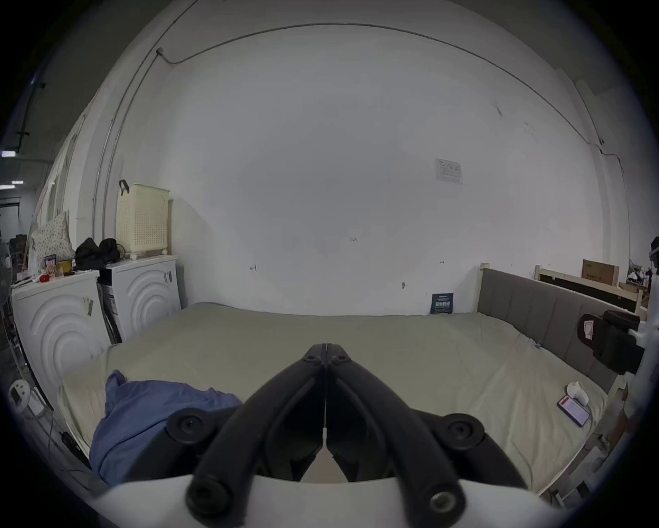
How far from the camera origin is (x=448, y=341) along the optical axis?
2.512ft

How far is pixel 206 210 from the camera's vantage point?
118.0 cm

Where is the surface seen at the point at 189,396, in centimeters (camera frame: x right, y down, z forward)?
(-41.2, 39.0, 39.4)

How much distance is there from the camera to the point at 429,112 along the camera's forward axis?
1.021 meters

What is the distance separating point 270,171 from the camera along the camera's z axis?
113.5cm

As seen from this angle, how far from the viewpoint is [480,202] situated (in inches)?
43.07

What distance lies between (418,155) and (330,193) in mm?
645

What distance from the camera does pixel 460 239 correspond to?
3.726ft

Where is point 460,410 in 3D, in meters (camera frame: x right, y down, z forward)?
(0.373, 0.414, 0.369)

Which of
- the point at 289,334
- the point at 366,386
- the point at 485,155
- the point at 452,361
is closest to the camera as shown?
the point at 366,386

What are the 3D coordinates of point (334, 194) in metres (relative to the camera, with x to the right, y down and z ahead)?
(0.031, -0.420, 1.141)

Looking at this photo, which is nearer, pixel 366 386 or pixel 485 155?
pixel 366 386

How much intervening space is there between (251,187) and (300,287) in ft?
2.357

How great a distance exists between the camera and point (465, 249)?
114.2cm

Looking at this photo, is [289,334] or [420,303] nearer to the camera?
[289,334]

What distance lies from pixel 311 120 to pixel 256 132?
39.2cm

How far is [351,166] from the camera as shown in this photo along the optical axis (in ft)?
3.654

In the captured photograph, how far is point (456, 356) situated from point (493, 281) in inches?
26.54

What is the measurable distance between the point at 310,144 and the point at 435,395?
55.27 inches

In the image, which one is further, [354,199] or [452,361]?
[354,199]

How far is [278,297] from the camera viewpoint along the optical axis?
1.227 metres

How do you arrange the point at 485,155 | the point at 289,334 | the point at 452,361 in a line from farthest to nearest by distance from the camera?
the point at 485,155 > the point at 289,334 > the point at 452,361

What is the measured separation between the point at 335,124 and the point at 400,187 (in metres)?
0.601
